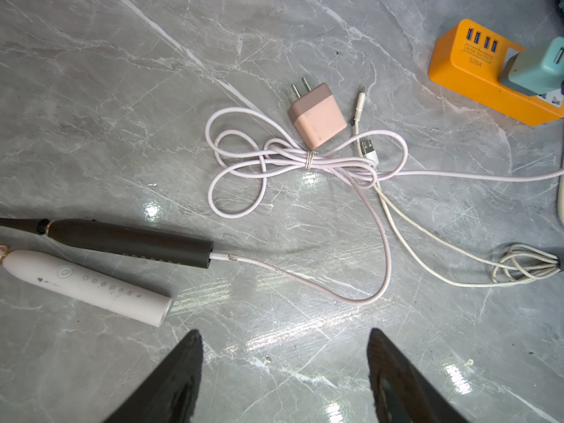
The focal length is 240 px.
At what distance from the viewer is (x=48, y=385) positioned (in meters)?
0.23

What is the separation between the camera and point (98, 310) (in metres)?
0.23

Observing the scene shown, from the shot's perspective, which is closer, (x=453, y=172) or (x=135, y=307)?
(x=135, y=307)

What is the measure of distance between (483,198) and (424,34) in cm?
19.3

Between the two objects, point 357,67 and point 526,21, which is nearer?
point 357,67

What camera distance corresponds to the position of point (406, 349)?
27.5 centimetres

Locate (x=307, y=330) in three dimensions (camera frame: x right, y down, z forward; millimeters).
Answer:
(27, 120, 258)

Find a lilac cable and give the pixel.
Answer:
[388, 257]

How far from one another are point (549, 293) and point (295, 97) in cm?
39.7

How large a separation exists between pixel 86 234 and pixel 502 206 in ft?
1.47

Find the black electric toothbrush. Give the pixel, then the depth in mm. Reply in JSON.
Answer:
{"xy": [127, 241], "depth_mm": 209}

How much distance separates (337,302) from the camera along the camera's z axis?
0.26 metres

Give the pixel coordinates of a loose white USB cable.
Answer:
(369, 151)

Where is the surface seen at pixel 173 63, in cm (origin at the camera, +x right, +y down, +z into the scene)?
(-10.5, -13.3, 22.9)

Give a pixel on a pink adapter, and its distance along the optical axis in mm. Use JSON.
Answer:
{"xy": [315, 115], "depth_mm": 223}

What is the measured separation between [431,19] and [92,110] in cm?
36.7

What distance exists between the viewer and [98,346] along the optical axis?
0.755 ft

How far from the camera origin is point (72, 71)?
0.715ft

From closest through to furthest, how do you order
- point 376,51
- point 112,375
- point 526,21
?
1. point 112,375
2. point 376,51
3. point 526,21

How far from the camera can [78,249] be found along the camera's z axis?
224 mm

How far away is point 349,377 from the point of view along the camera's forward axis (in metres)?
0.27
